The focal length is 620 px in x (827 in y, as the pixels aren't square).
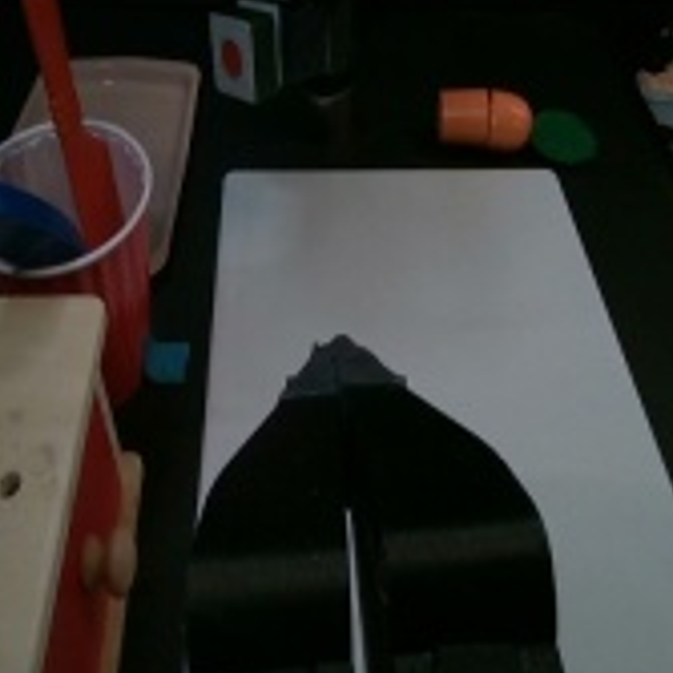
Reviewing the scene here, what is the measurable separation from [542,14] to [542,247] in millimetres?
288

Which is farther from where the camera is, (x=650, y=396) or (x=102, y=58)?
(x=102, y=58)

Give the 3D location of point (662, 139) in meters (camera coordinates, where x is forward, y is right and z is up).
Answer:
(0.538, 0.285, 0.130)

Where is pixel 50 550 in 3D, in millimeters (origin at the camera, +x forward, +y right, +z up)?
(207, -95, -53)

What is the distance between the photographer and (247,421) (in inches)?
14.30

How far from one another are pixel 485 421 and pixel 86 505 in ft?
0.74

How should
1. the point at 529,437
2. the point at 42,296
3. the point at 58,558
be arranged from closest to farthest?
the point at 58,558 < the point at 42,296 < the point at 529,437

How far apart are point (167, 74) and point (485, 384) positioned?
0.32 metres

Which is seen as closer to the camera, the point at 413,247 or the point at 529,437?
the point at 529,437

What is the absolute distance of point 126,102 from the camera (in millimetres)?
498

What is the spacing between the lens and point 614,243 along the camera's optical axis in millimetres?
463

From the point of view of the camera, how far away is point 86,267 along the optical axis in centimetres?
27.8

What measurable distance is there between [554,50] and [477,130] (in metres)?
0.17

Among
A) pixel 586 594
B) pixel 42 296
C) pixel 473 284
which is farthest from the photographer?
pixel 473 284

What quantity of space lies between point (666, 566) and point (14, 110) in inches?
20.59

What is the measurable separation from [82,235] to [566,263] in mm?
323

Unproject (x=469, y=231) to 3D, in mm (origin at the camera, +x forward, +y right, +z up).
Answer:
(456, 98, 58)

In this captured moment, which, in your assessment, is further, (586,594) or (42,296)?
(586,594)

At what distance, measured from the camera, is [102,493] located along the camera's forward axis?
0.27 m

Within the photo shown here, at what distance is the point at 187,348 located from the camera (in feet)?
1.26

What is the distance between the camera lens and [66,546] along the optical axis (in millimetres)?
224

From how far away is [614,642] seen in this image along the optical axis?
0.31 meters

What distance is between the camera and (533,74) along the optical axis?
578 mm
